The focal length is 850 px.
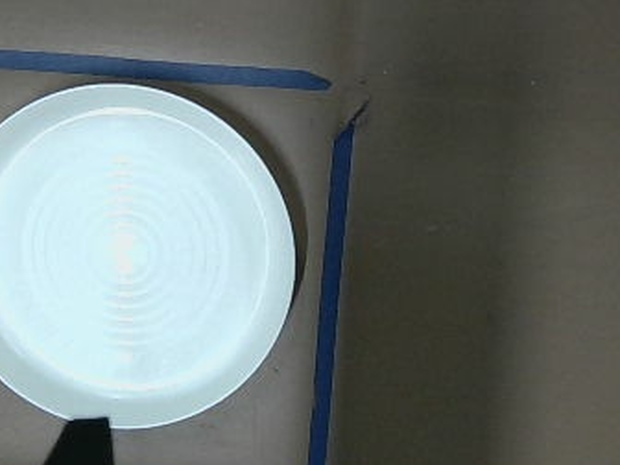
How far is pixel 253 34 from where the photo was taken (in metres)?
0.426

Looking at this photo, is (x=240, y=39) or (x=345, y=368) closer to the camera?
(x=240, y=39)

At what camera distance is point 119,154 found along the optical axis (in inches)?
17.11

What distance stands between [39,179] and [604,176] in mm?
291

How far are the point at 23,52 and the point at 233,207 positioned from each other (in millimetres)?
134

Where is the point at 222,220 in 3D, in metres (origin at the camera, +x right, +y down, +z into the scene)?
(-0.045, -0.006, 0.442)

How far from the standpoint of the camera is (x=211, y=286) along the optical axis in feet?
1.478

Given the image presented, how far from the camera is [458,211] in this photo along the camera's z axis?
0.445m

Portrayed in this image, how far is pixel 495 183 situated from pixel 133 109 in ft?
0.620

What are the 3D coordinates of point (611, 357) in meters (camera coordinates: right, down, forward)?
(0.159, 0.065, 0.463)

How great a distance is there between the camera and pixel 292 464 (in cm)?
47.9

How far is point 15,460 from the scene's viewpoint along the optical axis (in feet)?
1.579

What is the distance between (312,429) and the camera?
0.474m

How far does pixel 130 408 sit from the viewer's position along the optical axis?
463 millimetres

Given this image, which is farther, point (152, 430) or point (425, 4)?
point (152, 430)

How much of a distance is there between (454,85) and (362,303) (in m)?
0.124
